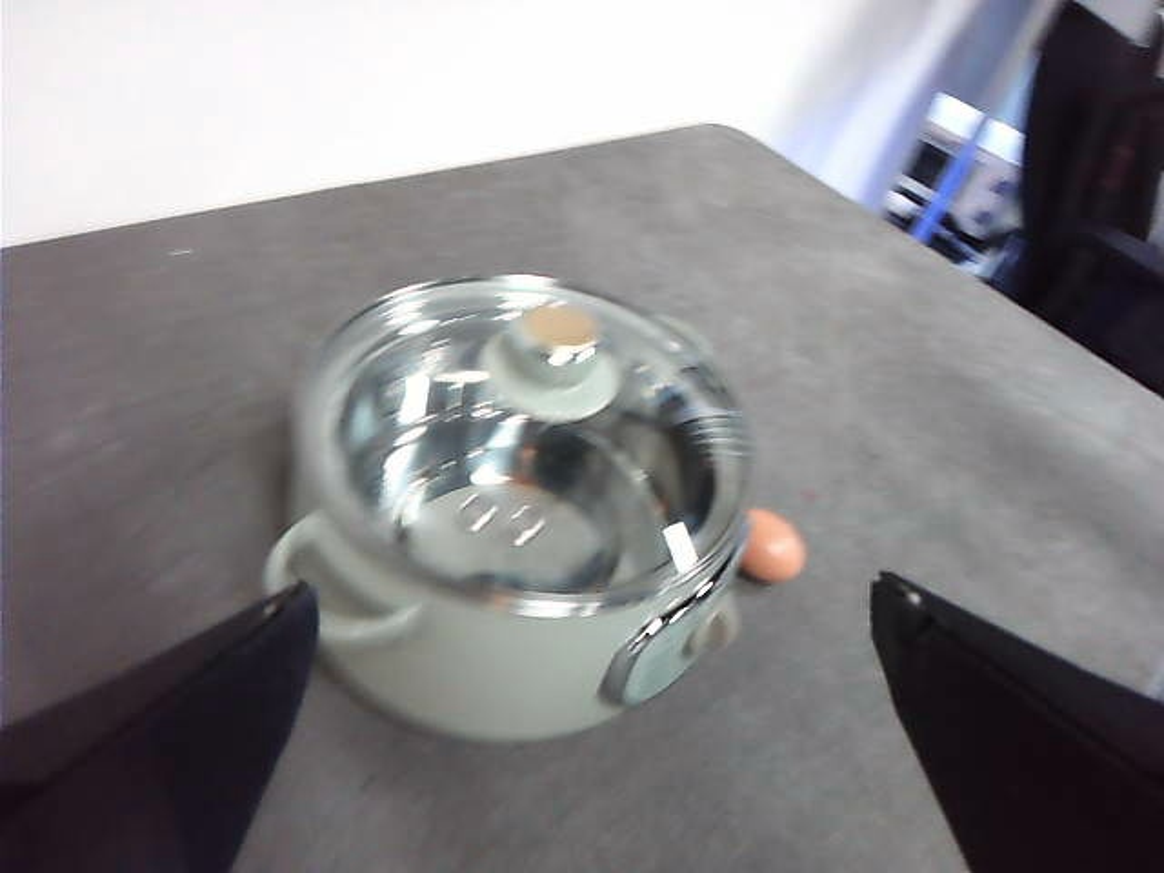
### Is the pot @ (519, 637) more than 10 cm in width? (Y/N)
Y

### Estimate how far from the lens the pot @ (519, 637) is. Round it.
14 in

